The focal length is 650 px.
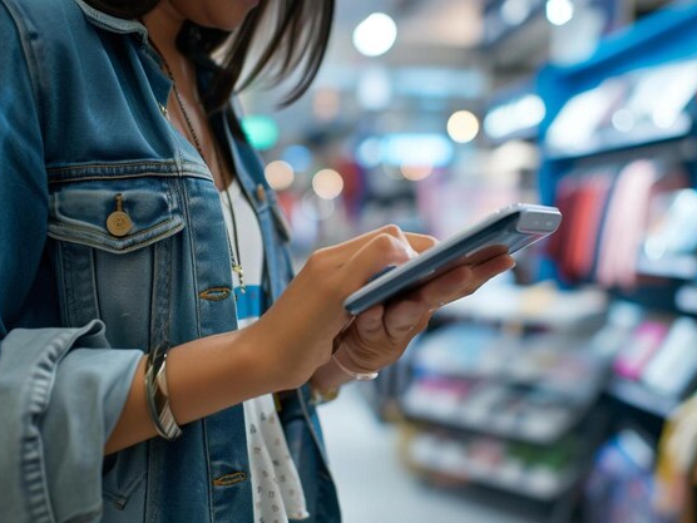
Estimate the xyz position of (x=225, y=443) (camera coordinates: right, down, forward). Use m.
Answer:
(-0.14, 0.20, 0.74)

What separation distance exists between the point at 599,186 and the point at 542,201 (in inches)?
22.6

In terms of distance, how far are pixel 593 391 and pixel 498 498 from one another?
0.93 metres

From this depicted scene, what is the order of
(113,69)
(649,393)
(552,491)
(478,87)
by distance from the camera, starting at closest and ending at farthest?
(113,69) → (649,393) → (552,491) → (478,87)

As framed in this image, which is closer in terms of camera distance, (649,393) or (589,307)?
(649,393)

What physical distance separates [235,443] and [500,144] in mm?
4555

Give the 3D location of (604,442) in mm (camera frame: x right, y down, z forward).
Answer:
(1230, 866, 3100)

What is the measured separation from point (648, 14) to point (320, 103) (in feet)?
16.9

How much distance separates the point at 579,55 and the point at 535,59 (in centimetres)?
240

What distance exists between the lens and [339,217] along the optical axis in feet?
34.5

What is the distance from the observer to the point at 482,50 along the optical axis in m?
6.26

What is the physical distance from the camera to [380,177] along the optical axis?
6.75m

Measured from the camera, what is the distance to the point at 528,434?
3.00m

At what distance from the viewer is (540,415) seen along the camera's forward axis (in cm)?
304

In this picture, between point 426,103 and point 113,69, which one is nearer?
point 113,69

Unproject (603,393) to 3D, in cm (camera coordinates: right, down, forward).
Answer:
(125, 64, 316)

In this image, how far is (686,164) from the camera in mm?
2879

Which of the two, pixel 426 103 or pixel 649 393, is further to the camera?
pixel 426 103

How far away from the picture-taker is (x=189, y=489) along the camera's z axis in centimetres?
71

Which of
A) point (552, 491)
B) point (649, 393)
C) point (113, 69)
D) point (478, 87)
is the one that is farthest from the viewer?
point (478, 87)

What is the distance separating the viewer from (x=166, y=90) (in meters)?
0.80

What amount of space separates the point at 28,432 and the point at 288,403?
1.57 feet

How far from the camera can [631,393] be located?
2.68 m
